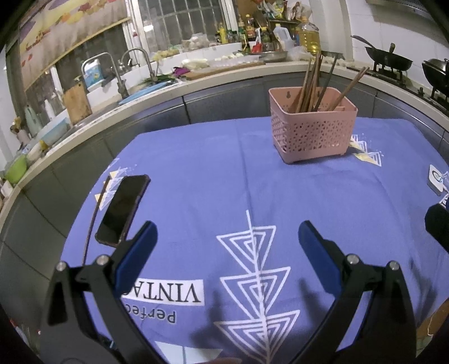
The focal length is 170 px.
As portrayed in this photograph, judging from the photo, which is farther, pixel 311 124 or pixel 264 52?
pixel 264 52

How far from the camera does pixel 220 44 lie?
0.959 metres

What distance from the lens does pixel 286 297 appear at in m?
0.160

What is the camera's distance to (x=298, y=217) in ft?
0.764

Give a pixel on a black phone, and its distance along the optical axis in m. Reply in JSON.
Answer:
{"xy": [123, 210], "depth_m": 0.281}

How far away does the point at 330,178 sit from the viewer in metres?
0.271

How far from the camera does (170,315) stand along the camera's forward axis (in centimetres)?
15.9

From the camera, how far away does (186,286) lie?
18.7cm

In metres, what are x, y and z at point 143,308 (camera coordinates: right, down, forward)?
(-0.113, 0.177, 0.165)

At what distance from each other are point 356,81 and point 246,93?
556mm

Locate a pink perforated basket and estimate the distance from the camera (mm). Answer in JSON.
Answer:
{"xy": [311, 131], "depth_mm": 266}

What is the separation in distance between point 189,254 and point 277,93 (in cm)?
31.9

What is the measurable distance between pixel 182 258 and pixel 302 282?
159mm

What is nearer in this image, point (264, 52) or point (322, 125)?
point (322, 125)

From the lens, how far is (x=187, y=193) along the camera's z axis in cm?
30.2

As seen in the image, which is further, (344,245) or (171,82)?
(171,82)

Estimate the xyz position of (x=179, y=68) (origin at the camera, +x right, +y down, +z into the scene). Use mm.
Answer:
(-278, -628, 833)

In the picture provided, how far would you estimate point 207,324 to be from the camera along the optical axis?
0.490ft

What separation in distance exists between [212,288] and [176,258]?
67mm
